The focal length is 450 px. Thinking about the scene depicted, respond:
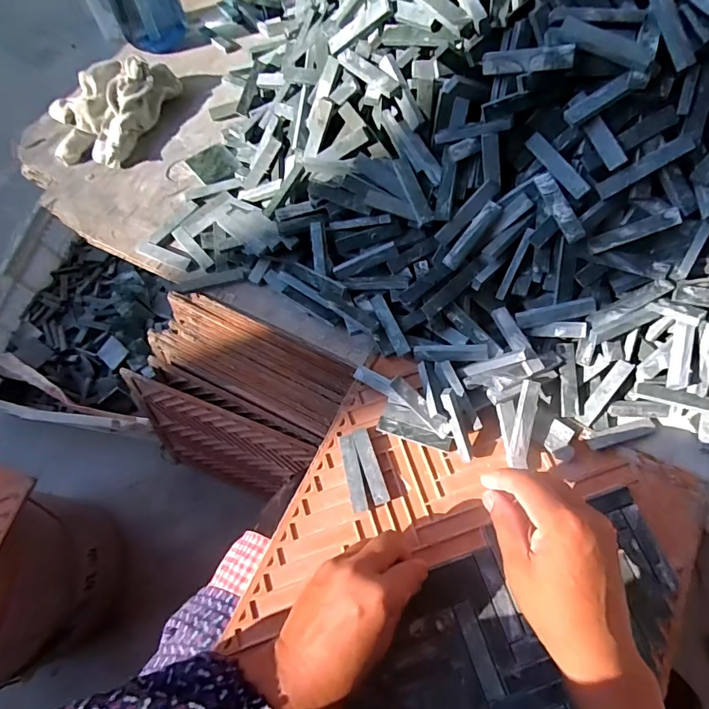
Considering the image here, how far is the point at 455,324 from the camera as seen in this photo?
39.3cm

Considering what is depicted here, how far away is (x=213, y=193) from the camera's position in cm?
47.5

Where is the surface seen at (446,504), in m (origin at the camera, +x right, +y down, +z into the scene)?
(0.075, 0.122, 0.370)

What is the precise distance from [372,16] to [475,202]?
16.8 centimetres

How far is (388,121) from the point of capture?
38.7 centimetres

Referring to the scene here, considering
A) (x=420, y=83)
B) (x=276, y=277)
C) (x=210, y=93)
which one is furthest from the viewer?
(x=210, y=93)

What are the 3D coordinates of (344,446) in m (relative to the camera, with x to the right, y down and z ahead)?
(-0.008, 0.077, 0.383)

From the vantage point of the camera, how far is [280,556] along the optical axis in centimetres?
36.1

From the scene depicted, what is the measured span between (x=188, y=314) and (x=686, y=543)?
0.58 meters

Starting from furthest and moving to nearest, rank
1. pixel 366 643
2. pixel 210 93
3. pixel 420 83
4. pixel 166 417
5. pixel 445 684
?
pixel 166 417, pixel 210 93, pixel 420 83, pixel 445 684, pixel 366 643

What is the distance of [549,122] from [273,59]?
323 mm

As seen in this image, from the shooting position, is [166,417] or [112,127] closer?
[112,127]

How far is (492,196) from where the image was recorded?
1.218 feet

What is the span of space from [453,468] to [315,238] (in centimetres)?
23.8

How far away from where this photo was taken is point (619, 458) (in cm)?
37.0

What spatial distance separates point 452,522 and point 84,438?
66.8 cm

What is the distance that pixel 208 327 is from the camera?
611 millimetres

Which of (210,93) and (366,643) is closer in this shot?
(366,643)

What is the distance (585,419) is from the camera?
0.38 metres

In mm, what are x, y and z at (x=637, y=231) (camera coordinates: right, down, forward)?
(208, -90, 335)

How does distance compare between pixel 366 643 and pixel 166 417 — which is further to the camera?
pixel 166 417

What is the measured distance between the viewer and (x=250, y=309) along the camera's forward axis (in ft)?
1.44

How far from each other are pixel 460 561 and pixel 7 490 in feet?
1.54
